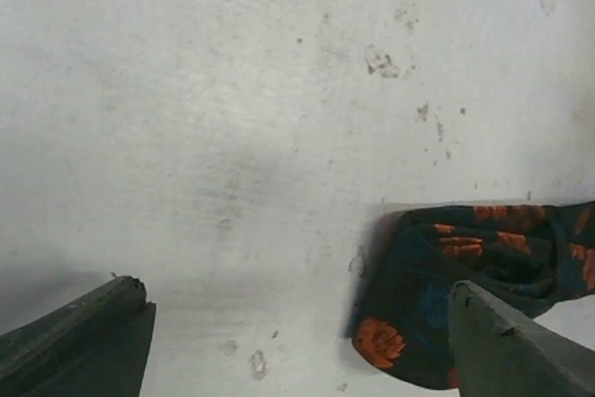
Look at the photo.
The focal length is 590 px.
Compute the distance between the fingertips and the curled fabric at x=545, y=253.
[A] 118 millimetres
[B] 182 millimetres
Answer: B
